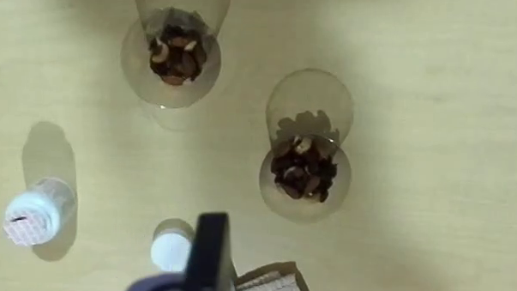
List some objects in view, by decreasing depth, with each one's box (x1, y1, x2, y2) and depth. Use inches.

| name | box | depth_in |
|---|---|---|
| white bottle cap | [150, 229, 191, 272] | 25.4 |
| dried nut mix | [271, 136, 338, 203] | 24.5 |
| dried nut mix | [149, 25, 207, 86] | 23.9 |
| white bottle | [3, 178, 76, 246] | 22.6 |
| white bottle cap | [3, 191, 61, 246] | 22.5 |

